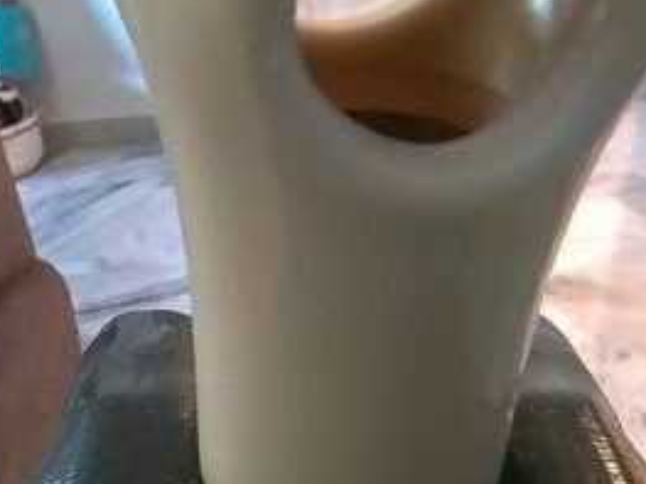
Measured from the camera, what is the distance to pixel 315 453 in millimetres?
61

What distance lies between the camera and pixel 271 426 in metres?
0.061

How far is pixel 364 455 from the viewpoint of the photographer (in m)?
0.060

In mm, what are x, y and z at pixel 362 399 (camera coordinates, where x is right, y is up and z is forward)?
(2, -9, 58)

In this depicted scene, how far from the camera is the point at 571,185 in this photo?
0.065 m

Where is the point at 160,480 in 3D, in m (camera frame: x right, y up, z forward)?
(-0.011, -0.016, 0.068)

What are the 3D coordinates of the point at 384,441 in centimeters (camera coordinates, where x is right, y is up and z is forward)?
(0.4, -1.2, 6.0)

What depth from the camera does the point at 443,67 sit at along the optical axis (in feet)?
0.220

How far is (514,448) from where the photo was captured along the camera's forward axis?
0.221 feet

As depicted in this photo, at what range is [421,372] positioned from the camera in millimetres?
58

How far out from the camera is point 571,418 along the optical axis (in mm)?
75

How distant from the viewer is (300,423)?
0.060m
